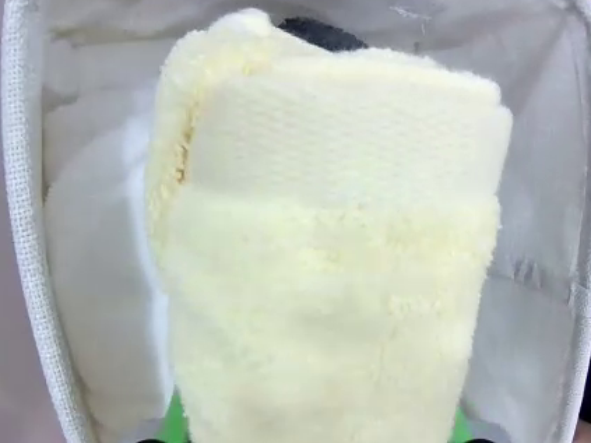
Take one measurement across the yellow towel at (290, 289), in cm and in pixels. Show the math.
Real span ≈ 6.3 cm
Edge pixels: (158, 270), (476, 316)
Span in pixels = √((476 − 158)² + (316 − 270)²) = 321 px
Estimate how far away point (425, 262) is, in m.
0.087
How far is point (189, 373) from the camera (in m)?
0.099
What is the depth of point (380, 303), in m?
0.087
